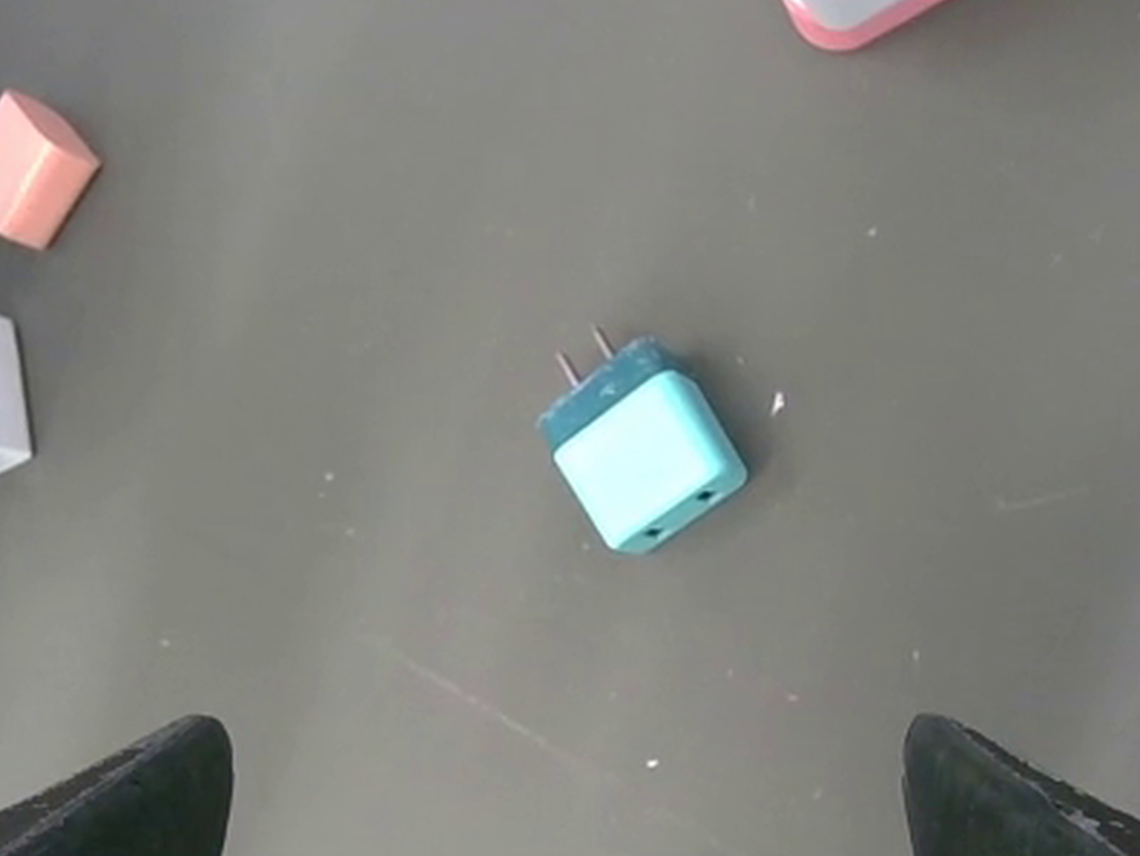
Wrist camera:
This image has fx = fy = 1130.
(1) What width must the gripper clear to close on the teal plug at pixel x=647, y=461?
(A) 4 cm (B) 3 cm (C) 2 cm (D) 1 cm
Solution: A
